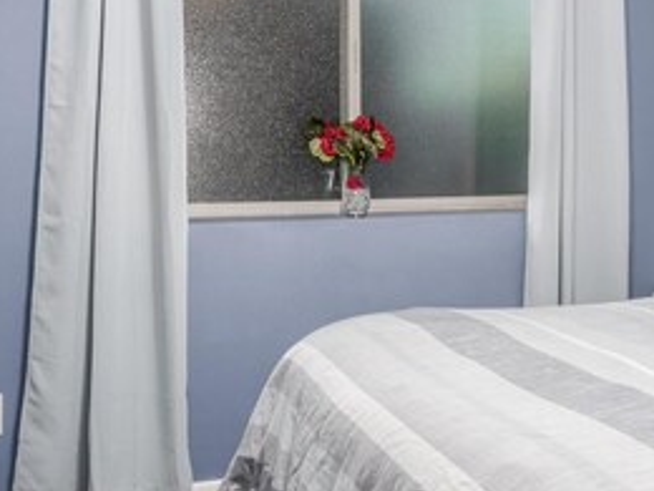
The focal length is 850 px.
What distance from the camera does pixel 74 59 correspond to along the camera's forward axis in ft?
8.68

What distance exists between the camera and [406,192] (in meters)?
3.34

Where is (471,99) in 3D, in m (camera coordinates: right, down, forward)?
(0.60, -0.61, 3.43)

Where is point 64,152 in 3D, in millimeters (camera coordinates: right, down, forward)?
(-820, -298, 2657)

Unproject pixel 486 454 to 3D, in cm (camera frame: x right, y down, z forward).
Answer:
(24, 30, 129)

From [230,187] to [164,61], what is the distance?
0.57 metres

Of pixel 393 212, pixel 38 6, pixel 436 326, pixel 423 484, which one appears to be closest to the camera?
pixel 423 484

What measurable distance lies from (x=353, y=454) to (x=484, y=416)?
0.28m

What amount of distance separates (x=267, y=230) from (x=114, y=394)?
72cm

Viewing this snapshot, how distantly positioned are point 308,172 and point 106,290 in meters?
0.88

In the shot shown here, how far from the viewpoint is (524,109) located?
346 cm

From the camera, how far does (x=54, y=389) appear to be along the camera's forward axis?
2.72m

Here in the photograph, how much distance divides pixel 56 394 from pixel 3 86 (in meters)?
0.97

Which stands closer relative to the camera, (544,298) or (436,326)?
(436,326)

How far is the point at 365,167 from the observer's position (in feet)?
10.4

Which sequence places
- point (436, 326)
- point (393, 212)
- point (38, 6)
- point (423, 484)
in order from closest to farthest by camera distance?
point (423, 484) < point (436, 326) < point (38, 6) < point (393, 212)

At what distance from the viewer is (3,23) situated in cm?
263

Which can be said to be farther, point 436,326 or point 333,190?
point 333,190

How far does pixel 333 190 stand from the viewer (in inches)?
125

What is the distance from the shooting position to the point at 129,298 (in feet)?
9.04

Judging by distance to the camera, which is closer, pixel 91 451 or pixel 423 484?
pixel 423 484

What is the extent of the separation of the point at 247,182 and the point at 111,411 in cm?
92

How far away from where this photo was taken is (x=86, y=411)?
9.15 feet
